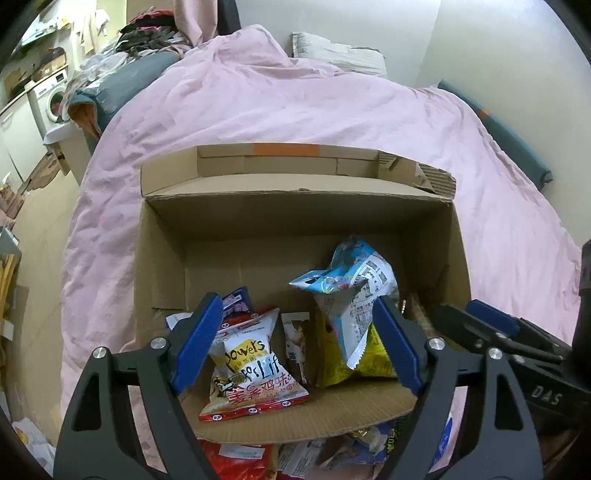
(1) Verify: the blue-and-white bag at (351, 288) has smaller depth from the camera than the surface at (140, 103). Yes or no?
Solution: yes
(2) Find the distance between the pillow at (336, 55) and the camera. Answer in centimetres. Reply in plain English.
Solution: Maybe 101.9 centimetres.
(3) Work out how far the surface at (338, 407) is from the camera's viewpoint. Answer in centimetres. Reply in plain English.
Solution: Its depth is about 15.6 centimetres.
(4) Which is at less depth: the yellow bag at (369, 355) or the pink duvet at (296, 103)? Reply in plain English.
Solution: The yellow bag, it seems.
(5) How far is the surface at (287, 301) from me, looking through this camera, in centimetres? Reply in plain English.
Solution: It's about 23.3 centimetres away.
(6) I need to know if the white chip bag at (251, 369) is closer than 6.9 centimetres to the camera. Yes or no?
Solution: no
